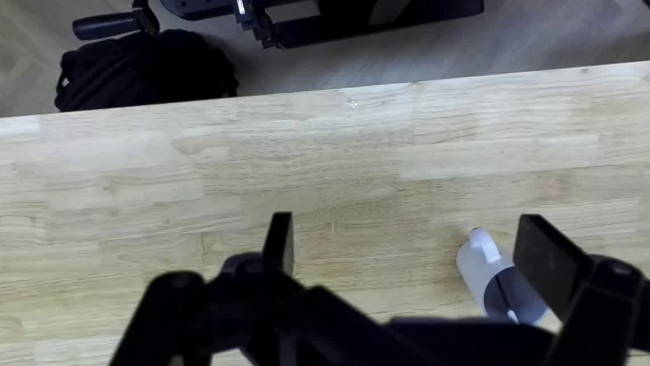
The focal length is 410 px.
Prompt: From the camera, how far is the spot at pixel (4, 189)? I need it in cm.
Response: 60.5 cm.

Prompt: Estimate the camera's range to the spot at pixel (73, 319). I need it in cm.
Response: 64.3 cm.

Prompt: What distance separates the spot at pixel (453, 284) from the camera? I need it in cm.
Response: 62.1 cm.

